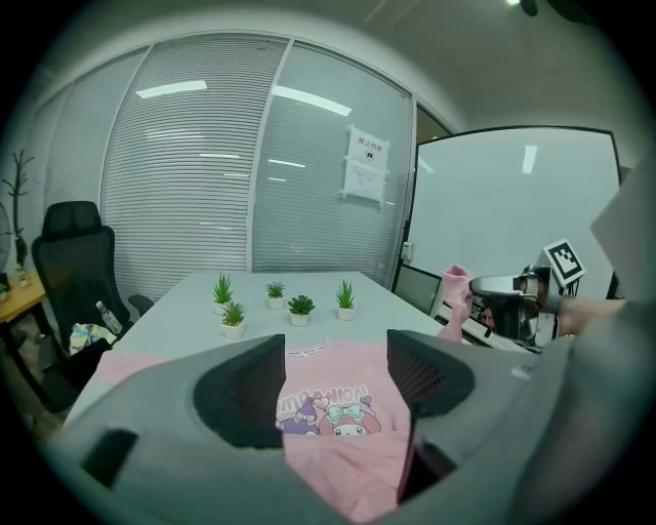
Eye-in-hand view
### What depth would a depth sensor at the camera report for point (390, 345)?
Somewhere near 9.1 cm.

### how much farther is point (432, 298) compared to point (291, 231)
Looks like 90.5 cm.

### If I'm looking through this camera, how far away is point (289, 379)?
25.3 cm from the camera.

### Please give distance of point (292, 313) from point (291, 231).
That's roughly 58.1 cm.

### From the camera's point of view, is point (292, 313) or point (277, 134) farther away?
Point (277, 134) is the farther one.

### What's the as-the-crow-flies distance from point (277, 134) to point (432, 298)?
Around 229.1 cm, point to point.

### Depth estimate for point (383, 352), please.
I'd estimate 34.3 cm.

